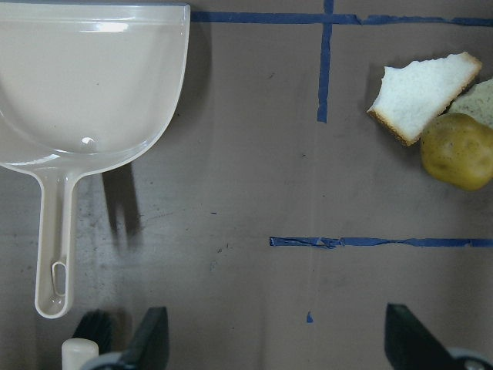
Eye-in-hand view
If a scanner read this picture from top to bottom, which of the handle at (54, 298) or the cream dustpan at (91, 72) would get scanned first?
the cream dustpan
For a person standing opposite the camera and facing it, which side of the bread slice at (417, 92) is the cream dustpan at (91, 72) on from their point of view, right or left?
right
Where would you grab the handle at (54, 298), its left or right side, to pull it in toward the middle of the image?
right
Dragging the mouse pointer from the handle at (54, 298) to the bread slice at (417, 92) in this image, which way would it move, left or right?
right
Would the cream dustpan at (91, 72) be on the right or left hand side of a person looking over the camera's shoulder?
left
